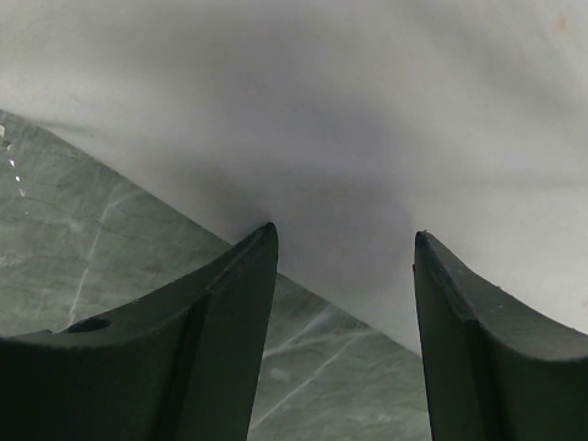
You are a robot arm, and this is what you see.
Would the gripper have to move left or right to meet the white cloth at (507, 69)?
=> right
